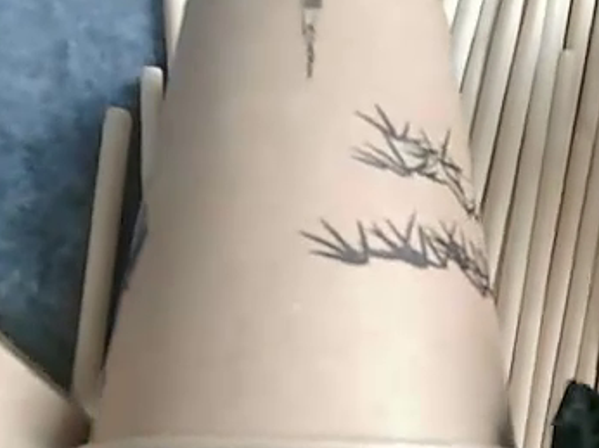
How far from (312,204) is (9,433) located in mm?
56

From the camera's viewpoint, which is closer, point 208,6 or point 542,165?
point 208,6

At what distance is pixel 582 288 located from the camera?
18.9 cm

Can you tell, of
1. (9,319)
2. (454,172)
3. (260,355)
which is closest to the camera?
(260,355)

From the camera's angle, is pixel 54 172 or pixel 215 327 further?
pixel 54 172

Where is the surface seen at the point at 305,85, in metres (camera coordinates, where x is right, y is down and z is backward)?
(0.001, -0.022, -0.124)

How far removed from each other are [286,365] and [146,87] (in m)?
0.096

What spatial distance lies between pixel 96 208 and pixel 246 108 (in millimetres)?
63

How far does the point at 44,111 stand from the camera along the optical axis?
0.580ft

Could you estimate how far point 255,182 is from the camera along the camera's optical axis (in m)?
0.115

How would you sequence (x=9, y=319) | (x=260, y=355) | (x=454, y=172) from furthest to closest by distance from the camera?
1. (x=9, y=319)
2. (x=454, y=172)
3. (x=260, y=355)

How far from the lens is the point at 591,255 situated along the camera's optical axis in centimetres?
19.0

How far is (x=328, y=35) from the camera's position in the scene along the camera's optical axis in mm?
128

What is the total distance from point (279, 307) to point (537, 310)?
102 millimetres

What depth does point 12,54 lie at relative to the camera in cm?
17.7

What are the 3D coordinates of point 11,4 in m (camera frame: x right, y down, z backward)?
(-0.060, -0.046, -0.178)

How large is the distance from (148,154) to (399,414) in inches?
3.86

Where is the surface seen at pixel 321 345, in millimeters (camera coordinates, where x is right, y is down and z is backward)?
(3, 16, -101)

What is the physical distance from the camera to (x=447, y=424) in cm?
10.1

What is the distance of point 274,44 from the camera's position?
0.416 ft

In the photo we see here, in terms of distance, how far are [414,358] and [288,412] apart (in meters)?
0.018

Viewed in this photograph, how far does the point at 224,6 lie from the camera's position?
13.2cm

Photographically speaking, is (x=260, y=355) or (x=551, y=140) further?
(x=551, y=140)
